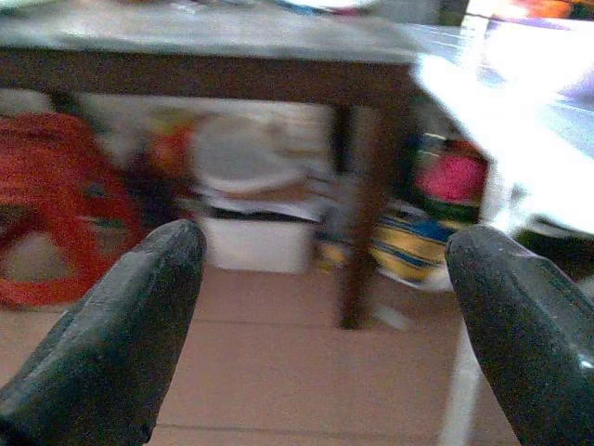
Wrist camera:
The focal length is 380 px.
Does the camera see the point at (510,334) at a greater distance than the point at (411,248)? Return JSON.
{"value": false}
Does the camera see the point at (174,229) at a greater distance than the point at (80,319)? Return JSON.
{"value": true}
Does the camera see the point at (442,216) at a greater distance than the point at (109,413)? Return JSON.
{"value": true}
